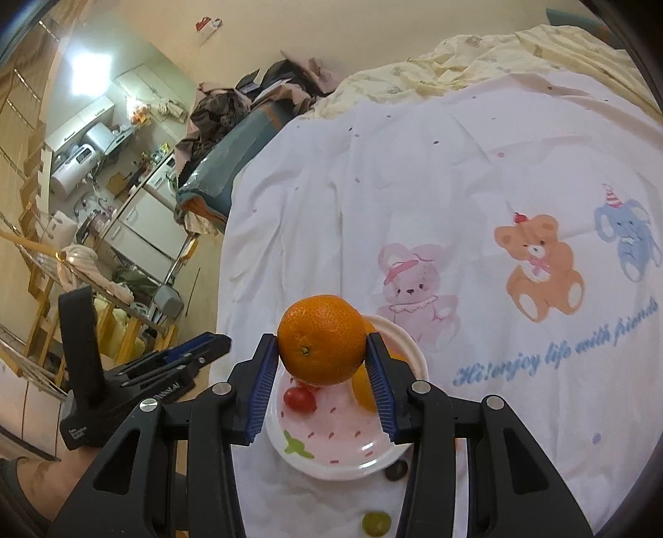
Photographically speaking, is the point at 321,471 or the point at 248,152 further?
the point at 248,152

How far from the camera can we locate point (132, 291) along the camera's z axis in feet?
5.929

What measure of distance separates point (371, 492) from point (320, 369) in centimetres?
20.4

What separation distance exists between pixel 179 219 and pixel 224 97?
17.88 inches

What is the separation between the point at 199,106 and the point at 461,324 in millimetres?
917

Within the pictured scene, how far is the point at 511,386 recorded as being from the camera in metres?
0.171

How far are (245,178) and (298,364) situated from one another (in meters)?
0.519

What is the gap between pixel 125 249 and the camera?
5.963 feet

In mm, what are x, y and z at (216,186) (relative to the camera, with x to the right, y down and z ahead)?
(-219, -186, 480)

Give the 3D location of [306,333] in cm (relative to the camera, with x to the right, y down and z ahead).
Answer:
(-0.7, 2.5, 10.9)

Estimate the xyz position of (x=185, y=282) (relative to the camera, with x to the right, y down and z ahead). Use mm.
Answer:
(-1162, 58, 1967)

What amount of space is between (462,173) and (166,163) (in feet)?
9.507

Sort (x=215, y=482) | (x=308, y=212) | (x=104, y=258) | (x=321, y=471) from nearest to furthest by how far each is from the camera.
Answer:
(x=215, y=482)
(x=321, y=471)
(x=308, y=212)
(x=104, y=258)

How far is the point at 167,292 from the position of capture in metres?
1.721

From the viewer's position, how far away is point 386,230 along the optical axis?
0.365 meters

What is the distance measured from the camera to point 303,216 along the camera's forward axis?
0.474 meters

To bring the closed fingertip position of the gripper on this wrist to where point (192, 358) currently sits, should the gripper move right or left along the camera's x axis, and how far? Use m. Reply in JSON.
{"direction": "left", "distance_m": 0.108}

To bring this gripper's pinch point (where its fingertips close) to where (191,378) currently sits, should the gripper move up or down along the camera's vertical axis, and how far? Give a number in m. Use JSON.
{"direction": "down", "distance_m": 0.040}

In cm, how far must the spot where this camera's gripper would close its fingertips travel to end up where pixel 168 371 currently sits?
12.6

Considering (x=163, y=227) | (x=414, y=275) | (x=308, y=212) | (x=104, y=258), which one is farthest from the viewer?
(x=163, y=227)

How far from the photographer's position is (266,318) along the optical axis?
384 mm

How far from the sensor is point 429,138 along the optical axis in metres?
0.407

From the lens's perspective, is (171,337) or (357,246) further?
(171,337)

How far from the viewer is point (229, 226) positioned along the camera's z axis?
0.489 metres

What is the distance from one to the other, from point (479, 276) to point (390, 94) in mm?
621

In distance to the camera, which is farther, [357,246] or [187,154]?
[187,154]

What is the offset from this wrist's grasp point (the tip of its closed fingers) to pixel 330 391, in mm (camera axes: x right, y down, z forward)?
(9, 103, 156)
